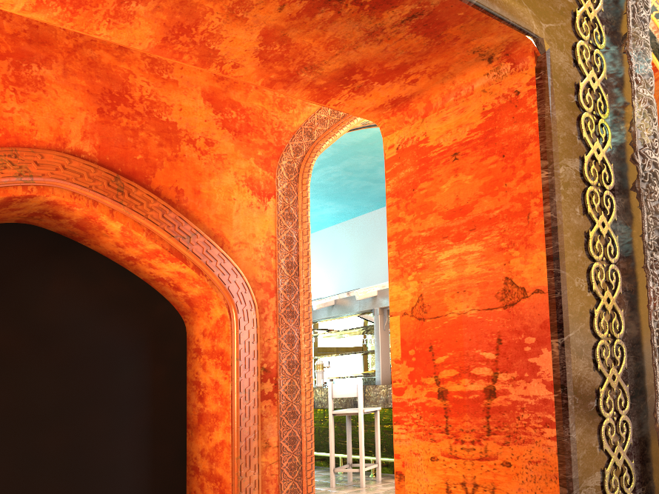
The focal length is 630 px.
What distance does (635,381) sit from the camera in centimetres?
264

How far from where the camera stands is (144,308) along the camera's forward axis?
5651 mm

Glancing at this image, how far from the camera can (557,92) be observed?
2.65 meters

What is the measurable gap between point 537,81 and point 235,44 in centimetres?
125

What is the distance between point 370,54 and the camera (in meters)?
2.84

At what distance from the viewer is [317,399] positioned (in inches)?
390

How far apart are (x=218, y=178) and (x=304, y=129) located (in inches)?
37.6

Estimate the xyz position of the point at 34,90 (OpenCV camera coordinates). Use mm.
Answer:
(-1864, -988, 4752)

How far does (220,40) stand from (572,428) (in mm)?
2129

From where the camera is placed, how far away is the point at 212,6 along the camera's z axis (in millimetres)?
2554

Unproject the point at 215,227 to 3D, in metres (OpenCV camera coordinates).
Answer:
(-0.85, -0.14, 5.24)

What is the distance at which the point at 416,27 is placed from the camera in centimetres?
261

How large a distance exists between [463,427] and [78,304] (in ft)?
11.9

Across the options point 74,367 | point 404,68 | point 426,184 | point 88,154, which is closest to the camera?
point 404,68

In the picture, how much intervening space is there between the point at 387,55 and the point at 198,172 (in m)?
2.70

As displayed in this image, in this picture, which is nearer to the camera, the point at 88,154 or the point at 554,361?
the point at 554,361

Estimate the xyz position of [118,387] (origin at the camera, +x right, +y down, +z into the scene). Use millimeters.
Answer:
(-1613, 1130, 5424)

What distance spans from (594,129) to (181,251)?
3252 millimetres

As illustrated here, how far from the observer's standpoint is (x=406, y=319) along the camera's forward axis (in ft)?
10.6

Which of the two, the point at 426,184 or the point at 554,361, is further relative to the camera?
the point at 426,184

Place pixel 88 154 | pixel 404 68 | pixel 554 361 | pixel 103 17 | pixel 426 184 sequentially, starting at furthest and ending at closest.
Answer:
pixel 88 154, pixel 426 184, pixel 404 68, pixel 103 17, pixel 554 361

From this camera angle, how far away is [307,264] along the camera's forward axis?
5.51 meters

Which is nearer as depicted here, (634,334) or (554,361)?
(554,361)
